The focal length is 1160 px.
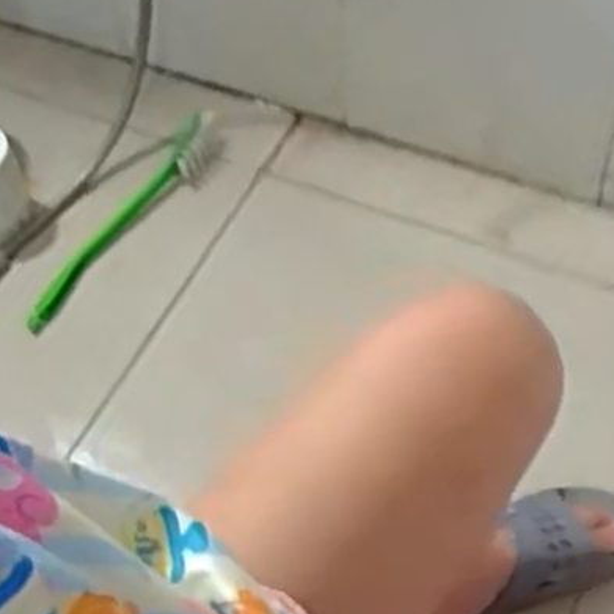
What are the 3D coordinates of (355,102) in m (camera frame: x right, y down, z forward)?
(0.055, -0.234, 1.358)

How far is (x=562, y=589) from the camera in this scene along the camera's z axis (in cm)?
102.0

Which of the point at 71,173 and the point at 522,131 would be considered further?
the point at 71,173

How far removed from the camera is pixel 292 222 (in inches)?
54.31

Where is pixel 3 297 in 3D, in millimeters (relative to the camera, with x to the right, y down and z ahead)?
(-339, -11, 1288)

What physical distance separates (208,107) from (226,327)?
0.27 meters

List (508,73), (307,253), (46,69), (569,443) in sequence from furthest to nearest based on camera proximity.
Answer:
(46,69) → (307,253) → (508,73) → (569,443)

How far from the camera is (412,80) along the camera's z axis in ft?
4.24

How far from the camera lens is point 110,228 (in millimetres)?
1337

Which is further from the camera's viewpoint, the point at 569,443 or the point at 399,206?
the point at 399,206

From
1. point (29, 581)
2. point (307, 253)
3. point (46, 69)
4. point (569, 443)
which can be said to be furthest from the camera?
point (46, 69)

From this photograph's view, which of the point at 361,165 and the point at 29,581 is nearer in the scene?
the point at 29,581

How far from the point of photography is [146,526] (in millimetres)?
386

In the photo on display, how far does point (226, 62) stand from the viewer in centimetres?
141.3

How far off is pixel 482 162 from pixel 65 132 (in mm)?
526

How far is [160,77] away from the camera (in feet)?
4.82

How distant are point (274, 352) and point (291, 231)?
153 mm

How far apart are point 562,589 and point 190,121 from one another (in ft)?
2.33

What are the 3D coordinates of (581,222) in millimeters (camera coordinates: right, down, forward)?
(304, -93, 1307)

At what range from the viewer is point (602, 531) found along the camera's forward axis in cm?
103.0

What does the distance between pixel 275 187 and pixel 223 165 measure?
68 mm

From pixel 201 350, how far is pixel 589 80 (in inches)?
22.35

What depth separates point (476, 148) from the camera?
51.68 inches
